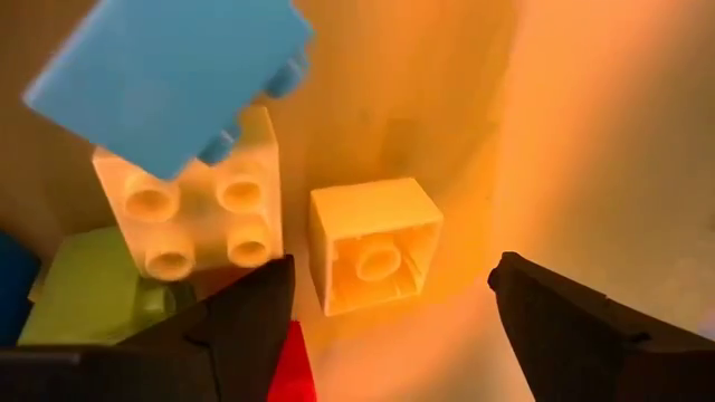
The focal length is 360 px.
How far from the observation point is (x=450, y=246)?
0.473ft

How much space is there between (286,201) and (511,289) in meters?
0.07

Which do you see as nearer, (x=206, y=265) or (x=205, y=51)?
(x=205, y=51)

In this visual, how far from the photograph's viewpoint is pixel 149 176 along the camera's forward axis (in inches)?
2.48

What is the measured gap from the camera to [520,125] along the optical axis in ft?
0.38

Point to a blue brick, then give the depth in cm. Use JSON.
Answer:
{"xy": [168, 77], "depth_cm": 4.7}

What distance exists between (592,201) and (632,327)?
114 mm

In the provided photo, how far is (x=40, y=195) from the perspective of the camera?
82 mm

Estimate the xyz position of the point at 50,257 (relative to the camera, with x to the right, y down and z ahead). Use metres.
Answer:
(-0.079, 0.014, 0.092)

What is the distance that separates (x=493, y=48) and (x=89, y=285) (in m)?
0.11

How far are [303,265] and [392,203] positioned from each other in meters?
0.04

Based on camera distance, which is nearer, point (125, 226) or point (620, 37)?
point (125, 226)

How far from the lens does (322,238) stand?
0.10 m

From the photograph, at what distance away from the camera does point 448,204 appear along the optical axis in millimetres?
128

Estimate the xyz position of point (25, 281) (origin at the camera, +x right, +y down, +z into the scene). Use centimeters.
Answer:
(-8.1, 1.9, 8.7)

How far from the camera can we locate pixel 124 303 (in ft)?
0.25

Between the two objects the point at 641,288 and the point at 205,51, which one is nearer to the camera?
the point at 205,51

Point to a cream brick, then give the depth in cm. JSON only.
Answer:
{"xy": [191, 212], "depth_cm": 7.3}

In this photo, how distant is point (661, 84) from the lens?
127mm

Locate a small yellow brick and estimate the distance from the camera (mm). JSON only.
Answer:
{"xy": [374, 246], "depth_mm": 98}
